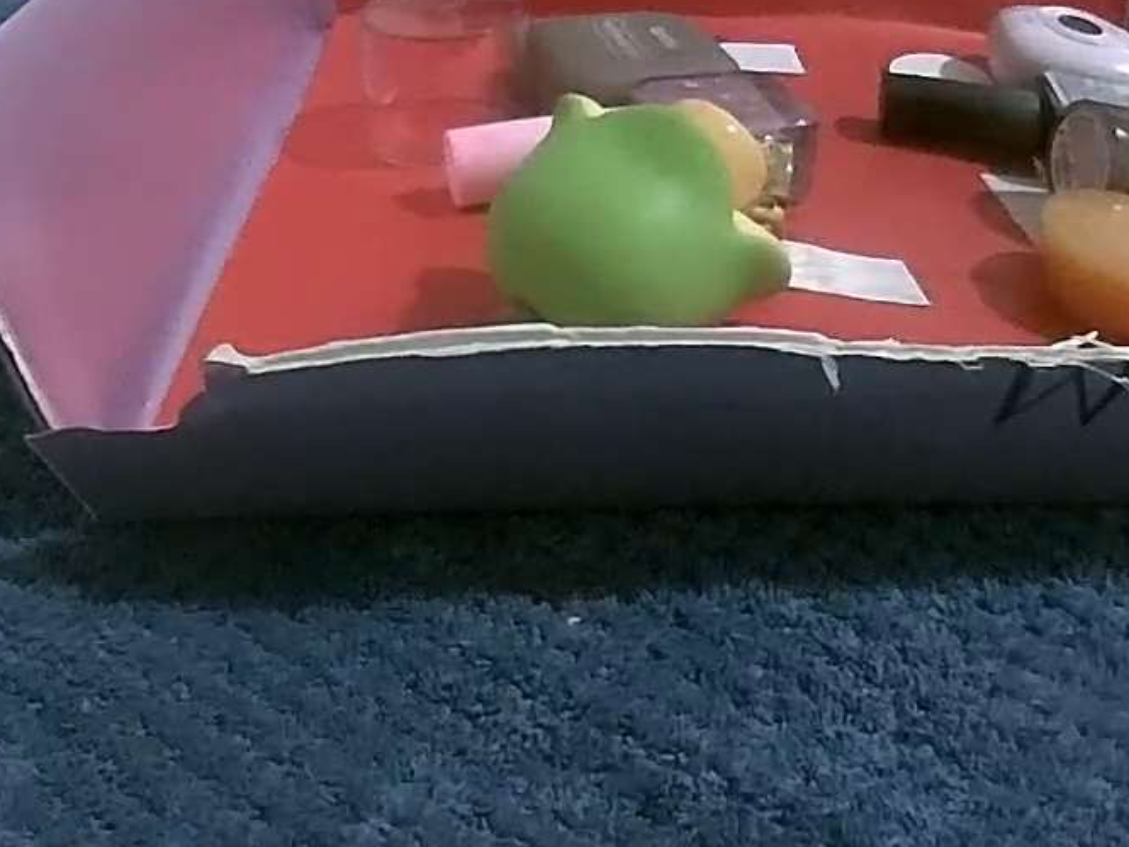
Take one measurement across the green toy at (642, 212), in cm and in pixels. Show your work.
Actual size ≈ 3.7 cm
Endpoints: (491, 210), (739, 214)
Apparent size = √((739 − 491)² + (214 − 210)²) = 248 px
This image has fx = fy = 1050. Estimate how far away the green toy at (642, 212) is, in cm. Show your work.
Depth = focal length × actual size ÷ apparent size = 1050 × 3.7 ÷ 248 = 15.7 cm
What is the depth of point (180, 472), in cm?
13.5
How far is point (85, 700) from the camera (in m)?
0.131
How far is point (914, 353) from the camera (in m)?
0.114
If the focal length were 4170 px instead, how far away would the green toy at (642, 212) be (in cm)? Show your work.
Depth = focal length × actual size ÷ apparent size = 4170 × 3.7 ÷ 248 = 62.2 cm
